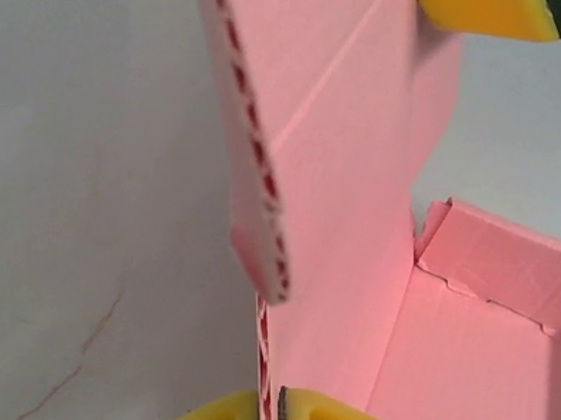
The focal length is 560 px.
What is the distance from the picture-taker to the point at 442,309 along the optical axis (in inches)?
9.79

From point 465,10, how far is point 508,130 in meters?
0.18

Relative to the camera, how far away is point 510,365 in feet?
0.79

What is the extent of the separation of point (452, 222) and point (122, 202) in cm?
13.9

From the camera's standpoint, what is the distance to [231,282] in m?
0.23

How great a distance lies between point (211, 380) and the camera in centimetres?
20.9

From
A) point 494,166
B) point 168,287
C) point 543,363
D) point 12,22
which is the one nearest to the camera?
point 168,287

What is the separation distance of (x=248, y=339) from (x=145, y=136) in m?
0.11

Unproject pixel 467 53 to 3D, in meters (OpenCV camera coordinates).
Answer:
(0.117, -0.098, 0.357)

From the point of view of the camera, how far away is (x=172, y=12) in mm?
307

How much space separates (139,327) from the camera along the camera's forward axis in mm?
212

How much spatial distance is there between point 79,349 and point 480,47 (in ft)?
0.98

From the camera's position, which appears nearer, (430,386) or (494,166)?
(430,386)

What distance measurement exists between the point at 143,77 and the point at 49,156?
0.07m

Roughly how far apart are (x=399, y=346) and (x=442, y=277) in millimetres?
42

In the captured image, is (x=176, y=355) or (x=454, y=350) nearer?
(x=176, y=355)

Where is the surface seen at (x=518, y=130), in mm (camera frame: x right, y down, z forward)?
(138, -46, 330)

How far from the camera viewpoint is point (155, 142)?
259mm

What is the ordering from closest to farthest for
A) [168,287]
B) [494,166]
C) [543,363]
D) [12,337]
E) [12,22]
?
1. [12,337]
2. [168,287]
3. [543,363]
4. [12,22]
5. [494,166]

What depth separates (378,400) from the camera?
0.22 metres

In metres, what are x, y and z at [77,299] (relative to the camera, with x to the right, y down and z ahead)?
(-0.077, 0.034, 0.212)

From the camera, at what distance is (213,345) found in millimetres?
217

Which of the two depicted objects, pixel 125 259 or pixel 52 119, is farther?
pixel 52 119
